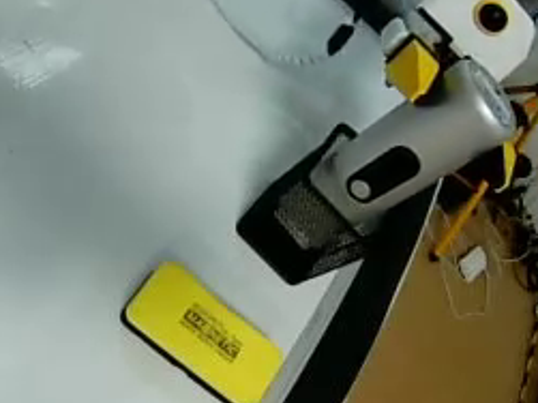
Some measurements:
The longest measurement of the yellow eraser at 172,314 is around 11 cm.
